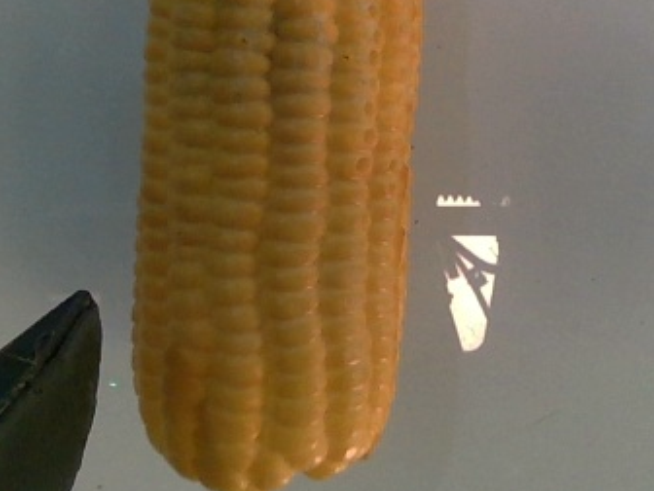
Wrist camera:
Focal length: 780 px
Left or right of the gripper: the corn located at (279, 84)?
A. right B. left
B

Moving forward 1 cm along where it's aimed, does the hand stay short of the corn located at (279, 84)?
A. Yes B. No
A

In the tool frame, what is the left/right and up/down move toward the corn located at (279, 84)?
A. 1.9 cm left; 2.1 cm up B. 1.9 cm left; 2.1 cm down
A

